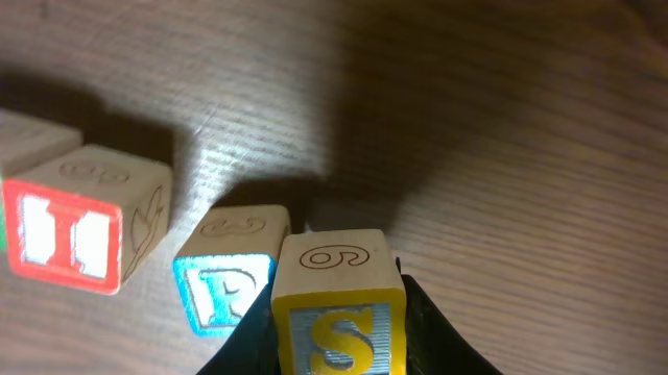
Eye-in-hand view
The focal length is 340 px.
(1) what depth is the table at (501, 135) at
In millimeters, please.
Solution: 108 millimeters
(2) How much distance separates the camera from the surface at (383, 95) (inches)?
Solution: 4.1 inches
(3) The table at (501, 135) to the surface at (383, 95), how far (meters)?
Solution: 0.041 meters
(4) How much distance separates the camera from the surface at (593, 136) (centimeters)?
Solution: 10.8 centimeters
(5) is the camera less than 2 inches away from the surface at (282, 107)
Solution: no
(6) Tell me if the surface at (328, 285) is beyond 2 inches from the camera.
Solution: yes
